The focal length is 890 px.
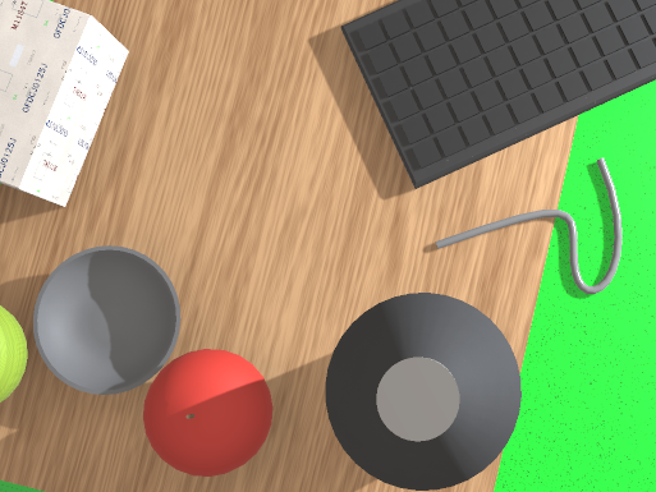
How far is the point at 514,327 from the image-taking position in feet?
2.03

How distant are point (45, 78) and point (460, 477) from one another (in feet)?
1.29

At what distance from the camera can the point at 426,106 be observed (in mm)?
630

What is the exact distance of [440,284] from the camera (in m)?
0.63

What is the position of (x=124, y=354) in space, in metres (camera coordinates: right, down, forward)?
(-0.144, 0.077, 0.649)

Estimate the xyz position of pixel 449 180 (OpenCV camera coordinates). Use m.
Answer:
(0.088, -0.047, 0.639)

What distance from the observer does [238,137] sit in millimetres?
663

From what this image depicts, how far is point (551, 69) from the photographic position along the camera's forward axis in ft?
2.05

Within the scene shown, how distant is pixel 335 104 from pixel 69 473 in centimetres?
32.5

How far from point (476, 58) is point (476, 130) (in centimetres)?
5.4

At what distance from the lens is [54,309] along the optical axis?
2.128 feet

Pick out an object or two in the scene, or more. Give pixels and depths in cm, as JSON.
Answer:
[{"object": "box", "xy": [32, 96], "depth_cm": 60.9}, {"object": "bottle", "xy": [423, 391], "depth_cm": 31.7}, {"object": "bowl", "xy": [106, 320], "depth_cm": 65.4}]

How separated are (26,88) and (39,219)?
4.17 inches

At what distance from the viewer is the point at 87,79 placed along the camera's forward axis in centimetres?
63.7

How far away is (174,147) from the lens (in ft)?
2.19
